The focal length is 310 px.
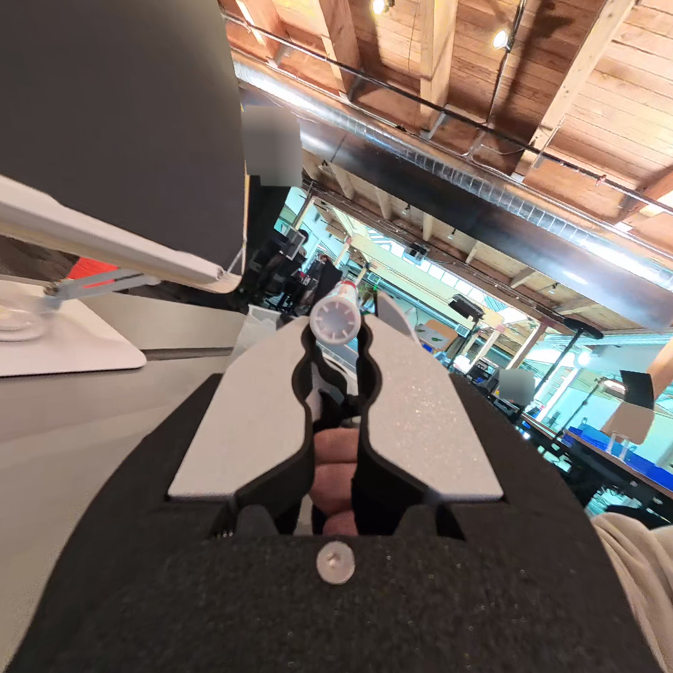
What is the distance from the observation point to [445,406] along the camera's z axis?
8.2 centimetres

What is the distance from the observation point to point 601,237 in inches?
127.73

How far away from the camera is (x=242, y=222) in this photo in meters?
0.37

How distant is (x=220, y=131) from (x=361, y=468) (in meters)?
0.38

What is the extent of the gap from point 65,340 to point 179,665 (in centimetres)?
35.7

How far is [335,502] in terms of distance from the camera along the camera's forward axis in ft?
0.61

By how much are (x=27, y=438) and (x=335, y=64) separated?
4.54m

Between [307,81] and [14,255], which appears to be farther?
[307,81]

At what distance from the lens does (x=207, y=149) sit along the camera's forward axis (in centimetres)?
31.2

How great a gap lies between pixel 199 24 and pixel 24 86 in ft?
0.80

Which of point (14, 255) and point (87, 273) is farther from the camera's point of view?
point (14, 255)

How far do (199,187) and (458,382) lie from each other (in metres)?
0.30

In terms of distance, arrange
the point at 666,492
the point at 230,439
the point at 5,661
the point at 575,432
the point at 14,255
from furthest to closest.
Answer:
1. the point at 575,432
2. the point at 14,255
3. the point at 666,492
4. the point at 5,661
5. the point at 230,439

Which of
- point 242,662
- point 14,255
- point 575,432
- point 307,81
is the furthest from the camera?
point 307,81

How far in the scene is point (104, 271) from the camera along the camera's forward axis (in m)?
1.59

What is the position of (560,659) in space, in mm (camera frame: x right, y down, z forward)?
(28, 41, 38)

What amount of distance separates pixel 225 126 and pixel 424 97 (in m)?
4.02

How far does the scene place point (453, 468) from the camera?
6.6cm

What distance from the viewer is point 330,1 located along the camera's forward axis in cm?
323.9

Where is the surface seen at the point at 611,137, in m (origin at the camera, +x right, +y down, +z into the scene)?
(2.638, -1.892, 3.045)

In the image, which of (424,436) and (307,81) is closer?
(424,436)

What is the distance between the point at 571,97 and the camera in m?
2.51

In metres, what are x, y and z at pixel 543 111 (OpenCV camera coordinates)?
(2.076, -2.237, 3.200)
